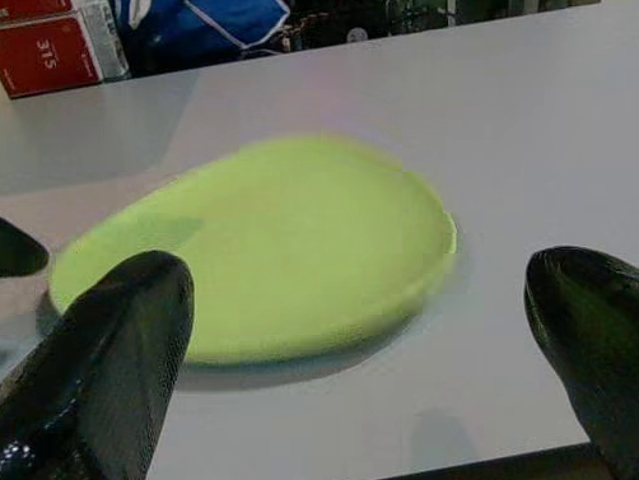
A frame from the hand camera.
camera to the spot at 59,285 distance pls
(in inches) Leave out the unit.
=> 11.1
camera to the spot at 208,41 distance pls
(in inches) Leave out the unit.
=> 33.6
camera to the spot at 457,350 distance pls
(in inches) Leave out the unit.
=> 8.4
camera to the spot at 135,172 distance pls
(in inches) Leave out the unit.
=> 17.4
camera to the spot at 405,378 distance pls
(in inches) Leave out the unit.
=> 8.1
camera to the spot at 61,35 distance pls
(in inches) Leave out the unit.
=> 31.4
